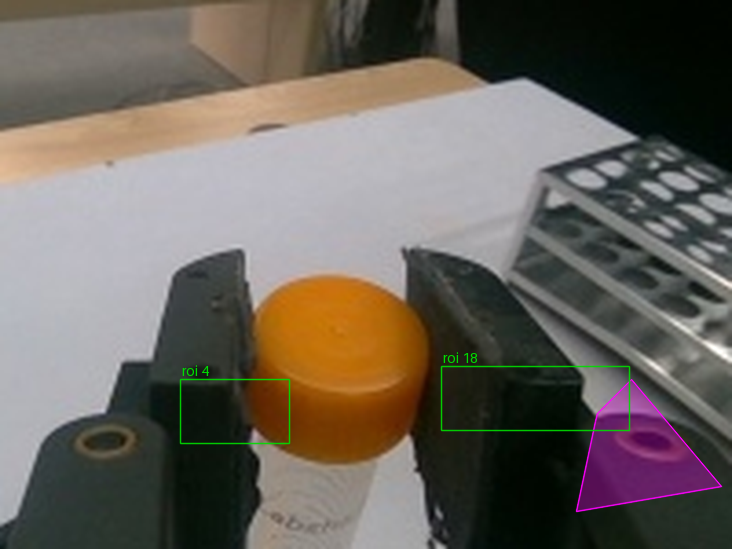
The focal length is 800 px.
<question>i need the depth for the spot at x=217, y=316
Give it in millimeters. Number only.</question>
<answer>91</answer>
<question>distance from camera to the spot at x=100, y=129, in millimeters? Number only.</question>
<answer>551</answer>
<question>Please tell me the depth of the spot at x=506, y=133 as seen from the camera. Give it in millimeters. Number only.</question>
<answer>626</answer>
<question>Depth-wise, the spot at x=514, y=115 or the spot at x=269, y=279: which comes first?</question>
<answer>spot at x=269, y=279</answer>
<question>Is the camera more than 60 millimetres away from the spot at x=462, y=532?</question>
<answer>Yes.</answer>
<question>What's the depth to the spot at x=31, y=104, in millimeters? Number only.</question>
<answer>1902</answer>
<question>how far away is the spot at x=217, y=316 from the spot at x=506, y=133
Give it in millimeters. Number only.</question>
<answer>560</answer>
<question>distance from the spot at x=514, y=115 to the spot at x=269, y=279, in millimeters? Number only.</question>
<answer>318</answer>
